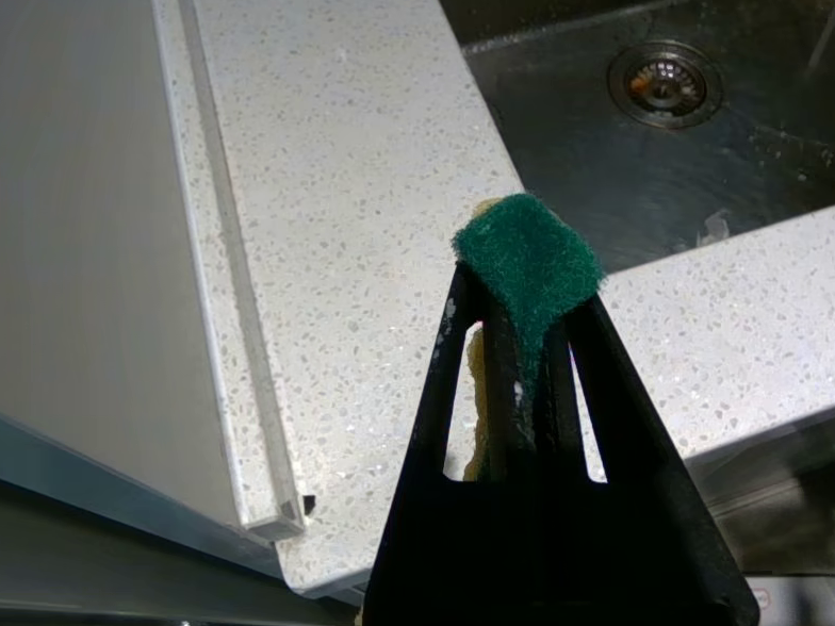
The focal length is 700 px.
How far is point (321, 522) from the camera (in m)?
0.300
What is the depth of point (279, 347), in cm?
34.0
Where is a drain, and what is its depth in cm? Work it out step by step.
Location: (662, 73)
Endpoints: (608, 85), (720, 85)
Apparent size = 720 − 608 = 112 px
Physical size ≈ 11.6 cm
Depth = focal length × physical size / apparent size = 700 × 11.6 / 112 = 72.5 cm
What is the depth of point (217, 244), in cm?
36.4
